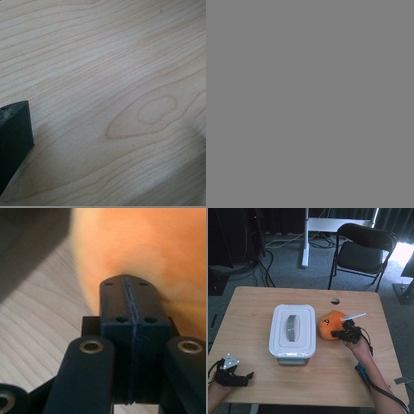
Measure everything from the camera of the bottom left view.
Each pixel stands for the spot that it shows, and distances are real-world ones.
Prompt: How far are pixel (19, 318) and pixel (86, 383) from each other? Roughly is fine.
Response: 15 centimetres

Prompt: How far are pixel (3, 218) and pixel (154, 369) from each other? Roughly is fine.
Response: 20 centimetres

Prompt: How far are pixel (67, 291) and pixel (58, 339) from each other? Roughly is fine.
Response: 3 centimetres

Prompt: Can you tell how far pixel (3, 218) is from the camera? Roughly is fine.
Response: 23 centimetres

